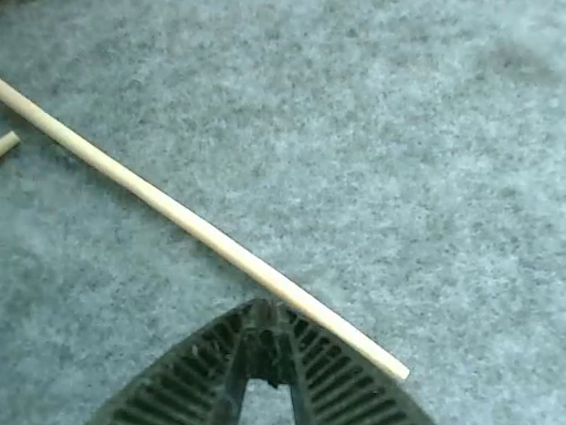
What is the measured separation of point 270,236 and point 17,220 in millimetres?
81

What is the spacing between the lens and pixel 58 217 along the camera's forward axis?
0.162 meters

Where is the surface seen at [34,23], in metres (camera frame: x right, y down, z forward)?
(-0.089, -0.068, 0.185)

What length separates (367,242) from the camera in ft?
0.501

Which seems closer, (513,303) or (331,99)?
(513,303)

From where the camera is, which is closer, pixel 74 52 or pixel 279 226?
pixel 279 226

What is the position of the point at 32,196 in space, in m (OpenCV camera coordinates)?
(-0.081, -0.005, 0.165)

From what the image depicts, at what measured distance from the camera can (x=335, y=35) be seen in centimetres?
17.2

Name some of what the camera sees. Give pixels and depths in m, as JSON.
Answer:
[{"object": "diagonal chopstick", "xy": [156, 201], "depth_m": 0.158}]

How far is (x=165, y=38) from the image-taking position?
178 mm

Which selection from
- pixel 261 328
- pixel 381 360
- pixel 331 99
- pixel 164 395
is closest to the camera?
pixel 164 395

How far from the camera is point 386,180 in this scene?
0.157 metres

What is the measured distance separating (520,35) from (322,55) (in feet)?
0.221

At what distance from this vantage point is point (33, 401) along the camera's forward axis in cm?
14.7

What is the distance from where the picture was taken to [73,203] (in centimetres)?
16.3

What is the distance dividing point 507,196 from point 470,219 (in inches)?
0.55

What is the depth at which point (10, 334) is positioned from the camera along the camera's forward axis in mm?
153

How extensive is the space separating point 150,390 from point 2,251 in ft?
0.316
